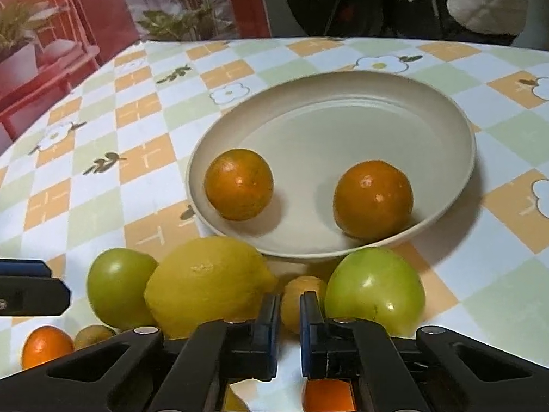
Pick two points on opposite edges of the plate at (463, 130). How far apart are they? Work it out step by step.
Actual size ≈ 19.5 cm
Edge pixels: (186, 195), (474, 134)
Size in the image = √((474 - 186)² + (195 - 134)²) = 294 px
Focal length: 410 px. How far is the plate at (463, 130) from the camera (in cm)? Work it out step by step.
Distance = focal length × actual size / size in the image = 410 × 19.5 / 294 = 27.2 cm
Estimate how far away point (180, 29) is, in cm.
101.9
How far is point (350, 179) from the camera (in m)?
0.218
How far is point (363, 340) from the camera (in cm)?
9.0
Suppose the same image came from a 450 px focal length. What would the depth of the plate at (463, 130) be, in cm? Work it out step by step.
Distance = focal length × actual size / size in the image = 450 × 19.5 / 294 = 29.8 cm
